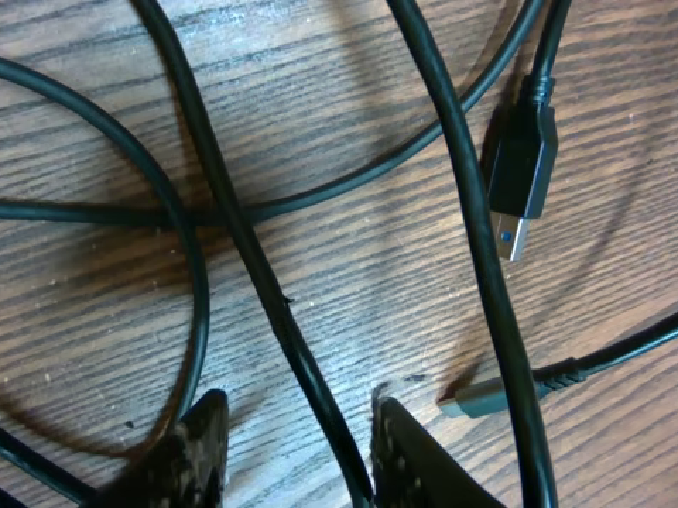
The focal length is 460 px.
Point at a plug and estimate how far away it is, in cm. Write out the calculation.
Location: (524, 148)
Edge pixels: (488, 159), (550, 174)
Size in pixels = √((550 - 488)² + (174 - 159)²) = 64 px
True size ≈ 1.7 cm
Distance = focal length · true size / size in pixels = 460 · 1.7 / 64 = 12.2 cm
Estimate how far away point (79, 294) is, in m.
0.114
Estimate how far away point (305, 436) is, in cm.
14.0
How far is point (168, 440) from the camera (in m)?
0.070
